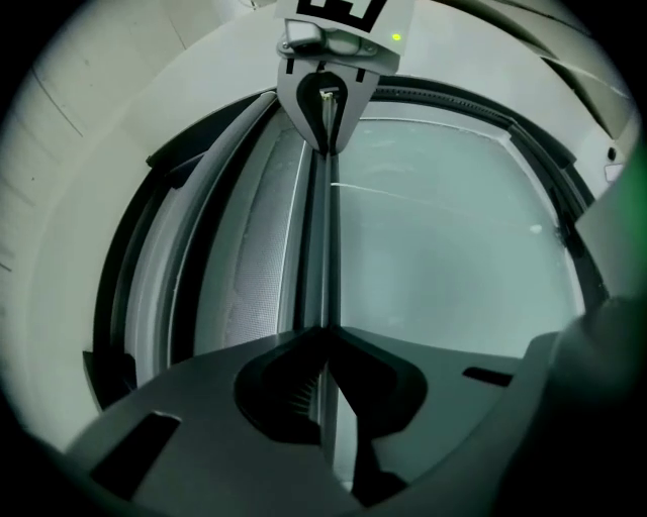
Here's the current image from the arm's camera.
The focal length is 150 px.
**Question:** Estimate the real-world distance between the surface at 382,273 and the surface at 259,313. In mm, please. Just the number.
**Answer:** 161

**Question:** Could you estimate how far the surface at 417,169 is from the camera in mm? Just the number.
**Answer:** 230

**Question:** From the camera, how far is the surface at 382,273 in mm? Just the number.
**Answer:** 177

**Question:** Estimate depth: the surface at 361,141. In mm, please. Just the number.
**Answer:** 279

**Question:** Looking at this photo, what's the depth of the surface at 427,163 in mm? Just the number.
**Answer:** 233

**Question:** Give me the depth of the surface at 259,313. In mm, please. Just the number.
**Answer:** 177

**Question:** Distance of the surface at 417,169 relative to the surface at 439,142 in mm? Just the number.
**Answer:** 148

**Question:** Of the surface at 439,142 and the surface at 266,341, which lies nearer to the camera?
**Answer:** surface at 266,341

